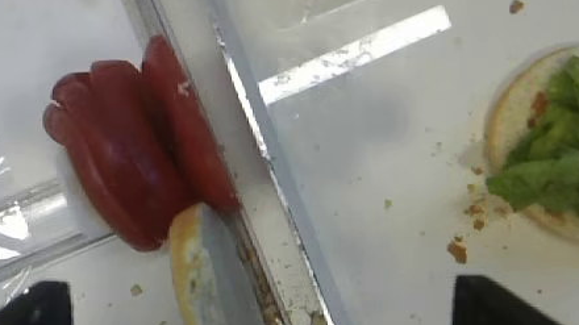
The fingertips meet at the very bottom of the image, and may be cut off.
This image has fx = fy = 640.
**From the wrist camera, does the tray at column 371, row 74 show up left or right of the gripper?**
Right.

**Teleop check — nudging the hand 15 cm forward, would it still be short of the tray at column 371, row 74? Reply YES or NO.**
YES.

